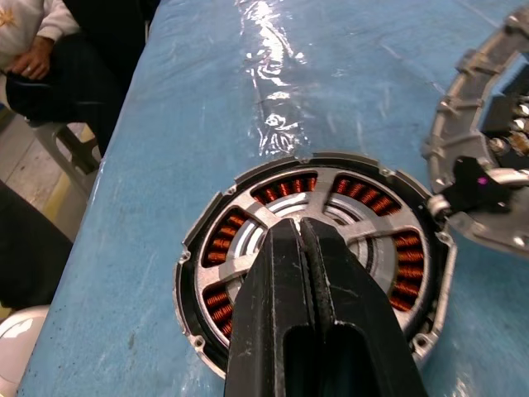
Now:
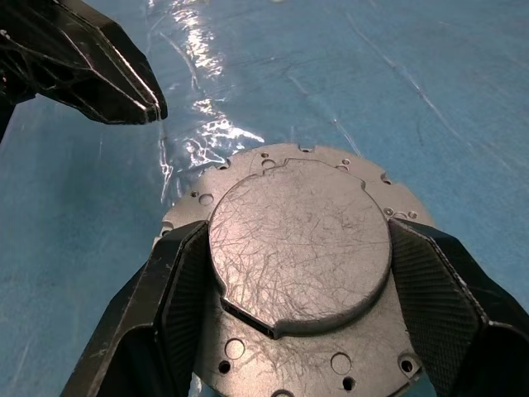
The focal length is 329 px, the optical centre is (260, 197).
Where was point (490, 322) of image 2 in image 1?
on the gripper
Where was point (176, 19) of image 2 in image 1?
[267, 4]
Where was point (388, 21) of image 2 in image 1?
out of view
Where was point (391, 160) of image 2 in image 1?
hidden
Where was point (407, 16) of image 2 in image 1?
out of view
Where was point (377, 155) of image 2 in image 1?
hidden
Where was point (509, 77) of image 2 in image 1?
out of view
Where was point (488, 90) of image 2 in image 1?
out of view
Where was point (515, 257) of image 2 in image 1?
out of view
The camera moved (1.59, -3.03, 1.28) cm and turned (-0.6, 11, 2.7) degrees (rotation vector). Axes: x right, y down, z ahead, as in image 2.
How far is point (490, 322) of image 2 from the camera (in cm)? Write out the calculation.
Match in image 1: it moves with the camera, so can't triangulate
Depth ≈ 5.8 cm
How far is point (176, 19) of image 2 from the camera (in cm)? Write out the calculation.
Match in image 1: (267, 4)
Lens distortion: small
Corrected for the turn = (267, 4) rotated by (0.6, -11, -2.7) degrees = (194, -3)
Shift in y = -3 - 19 = -22 px
Pixels from centre = -3 - 197 = -200 px
Depth = (focal length · move down - pixels from centre · move ahead) / shift = (329 · (-3.03) - (-200) · 1.28) / (-22) = (-996.87 - (-256)) / (-22) = -740.87 / (-22) = 33.7 cm
